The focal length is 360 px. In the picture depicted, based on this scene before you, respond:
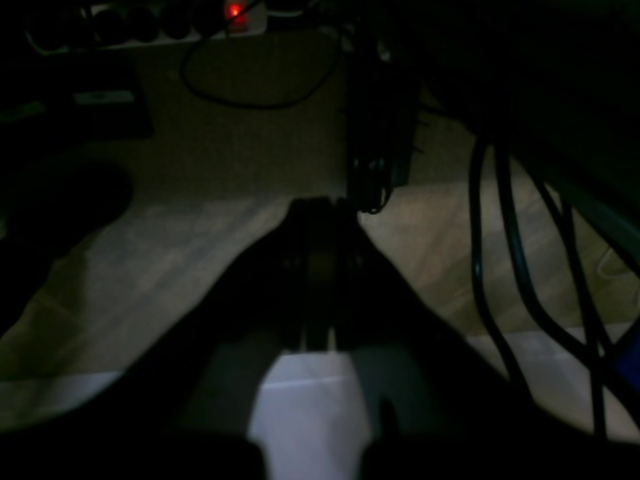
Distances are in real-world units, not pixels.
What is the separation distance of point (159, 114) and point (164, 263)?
14.50 inches

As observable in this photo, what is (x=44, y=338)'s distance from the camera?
99.2cm

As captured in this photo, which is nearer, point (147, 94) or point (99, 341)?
point (147, 94)

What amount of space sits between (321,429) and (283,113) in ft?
2.865

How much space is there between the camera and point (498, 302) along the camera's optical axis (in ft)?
3.553

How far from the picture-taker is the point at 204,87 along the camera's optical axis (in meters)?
0.619

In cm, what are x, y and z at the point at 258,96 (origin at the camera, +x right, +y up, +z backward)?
(-10.9, 25.3, -63.8)

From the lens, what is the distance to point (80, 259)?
837 millimetres

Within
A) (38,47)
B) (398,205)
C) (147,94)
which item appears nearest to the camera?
(38,47)

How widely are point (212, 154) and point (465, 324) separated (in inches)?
34.86

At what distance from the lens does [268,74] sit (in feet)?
2.021

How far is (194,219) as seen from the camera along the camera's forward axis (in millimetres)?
792

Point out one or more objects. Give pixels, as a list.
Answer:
- red light [235, 10]

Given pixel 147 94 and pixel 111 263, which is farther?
pixel 111 263

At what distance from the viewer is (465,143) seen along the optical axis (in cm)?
74.7

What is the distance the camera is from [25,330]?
965 mm

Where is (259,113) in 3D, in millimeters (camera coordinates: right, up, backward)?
(-110, 231, -658)

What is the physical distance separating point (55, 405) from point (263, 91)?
3.640ft
